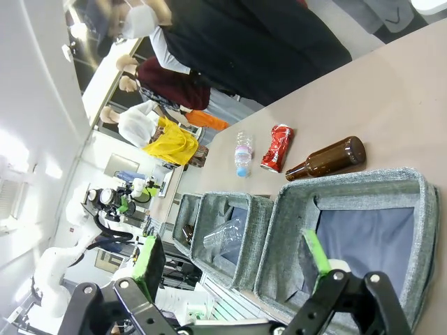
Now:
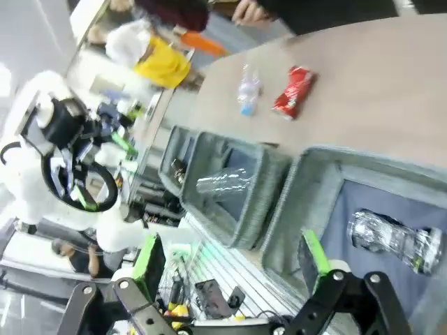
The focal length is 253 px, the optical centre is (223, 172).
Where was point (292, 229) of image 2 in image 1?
[283, 260]
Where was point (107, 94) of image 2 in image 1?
[122, 175]
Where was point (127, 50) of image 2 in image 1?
[138, 130]
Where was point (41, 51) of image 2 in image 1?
[56, 131]
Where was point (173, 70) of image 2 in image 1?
[182, 148]
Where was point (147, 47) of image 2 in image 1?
[157, 126]
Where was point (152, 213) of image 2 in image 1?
[171, 286]
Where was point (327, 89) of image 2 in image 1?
[304, 140]
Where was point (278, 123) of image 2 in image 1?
[267, 178]
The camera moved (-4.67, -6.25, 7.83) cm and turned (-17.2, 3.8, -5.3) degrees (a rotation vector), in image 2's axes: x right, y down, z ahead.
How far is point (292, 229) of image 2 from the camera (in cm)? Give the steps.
Same point in image 1: (283, 260)
Lens distortion: too large to triangulate
Depth by eye ≈ 41.6 cm
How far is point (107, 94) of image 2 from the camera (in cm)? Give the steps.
Same point in image 1: (122, 175)
Lens distortion: too large to triangulate
Depth by eye ≈ 518.2 cm
